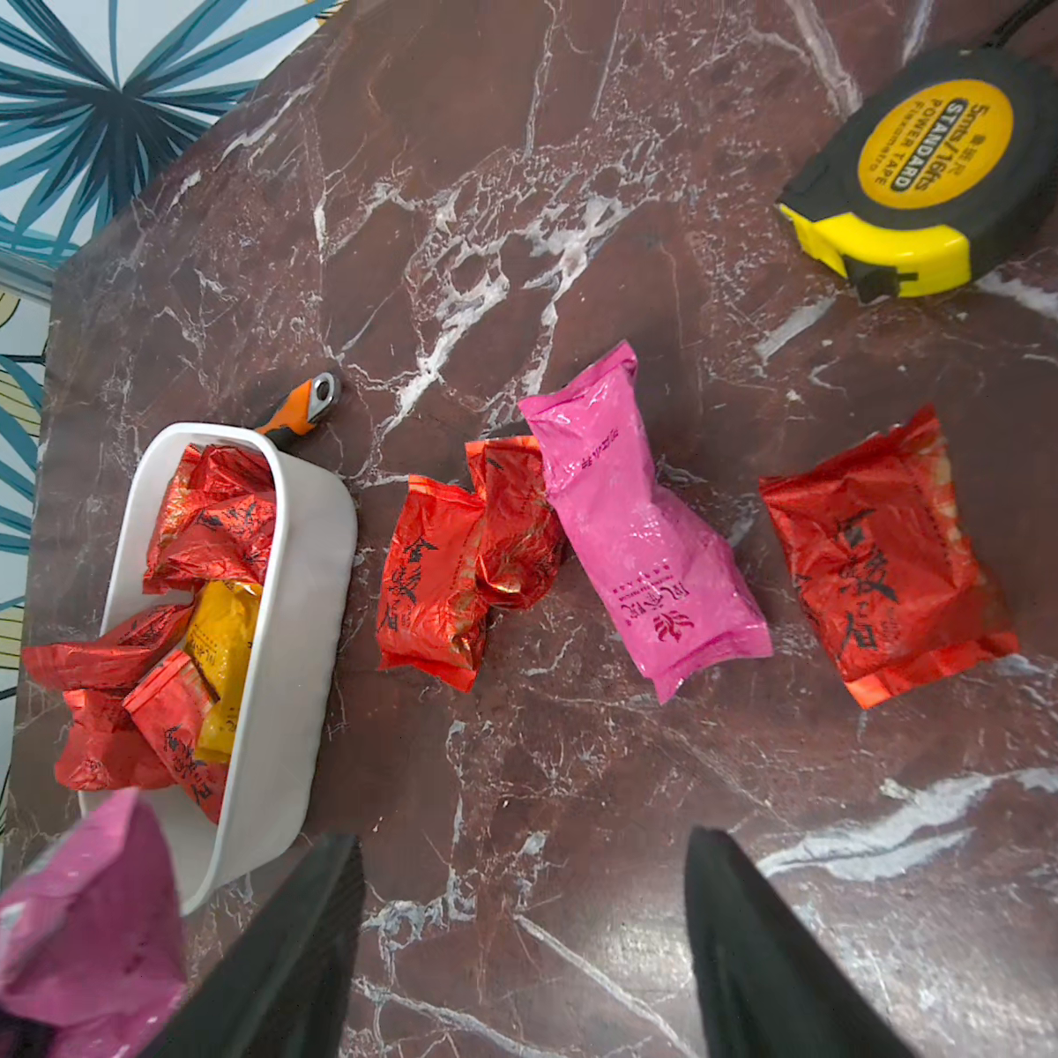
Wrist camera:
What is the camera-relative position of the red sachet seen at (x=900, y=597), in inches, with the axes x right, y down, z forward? (4.7, 0.9, 7.3)
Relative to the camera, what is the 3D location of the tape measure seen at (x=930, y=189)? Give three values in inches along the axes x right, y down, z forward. (5.2, -3.9, 7.5)
